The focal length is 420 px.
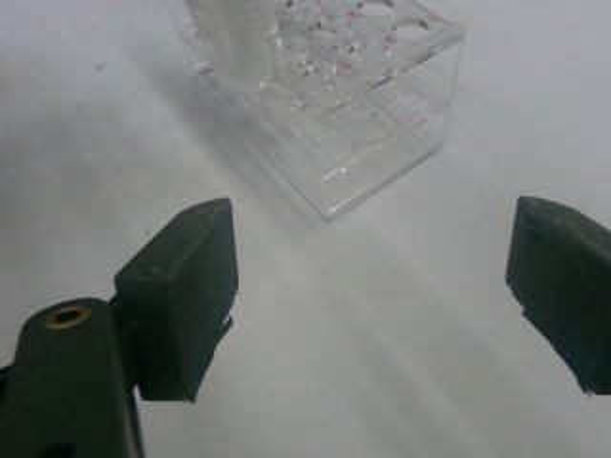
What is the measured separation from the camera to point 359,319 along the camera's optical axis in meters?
0.181

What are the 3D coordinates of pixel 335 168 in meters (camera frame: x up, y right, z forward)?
(0.027, 0.014, 0.187)

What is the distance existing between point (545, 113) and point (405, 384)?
6.96 inches

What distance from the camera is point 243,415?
16.8 cm

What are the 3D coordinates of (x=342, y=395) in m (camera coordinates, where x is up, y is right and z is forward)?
(-0.067, 0.015, 0.166)

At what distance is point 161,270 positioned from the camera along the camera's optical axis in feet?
0.244

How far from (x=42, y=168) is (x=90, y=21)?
5.81 inches

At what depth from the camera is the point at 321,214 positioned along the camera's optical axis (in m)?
0.213

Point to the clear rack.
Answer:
(340, 105)

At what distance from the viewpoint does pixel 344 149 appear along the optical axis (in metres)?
0.196

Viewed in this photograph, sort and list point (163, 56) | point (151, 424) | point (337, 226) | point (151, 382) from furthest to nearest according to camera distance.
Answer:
1. point (163, 56)
2. point (337, 226)
3. point (151, 424)
4. point (151, 382)

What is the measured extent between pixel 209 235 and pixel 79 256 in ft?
0.526

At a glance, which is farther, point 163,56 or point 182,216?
point 163,56

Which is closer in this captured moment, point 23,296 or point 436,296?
point 436,296

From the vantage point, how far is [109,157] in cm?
25.3

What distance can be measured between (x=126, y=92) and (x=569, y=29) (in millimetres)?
301

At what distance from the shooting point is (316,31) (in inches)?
7.12

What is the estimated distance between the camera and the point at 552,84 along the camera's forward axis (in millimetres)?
241
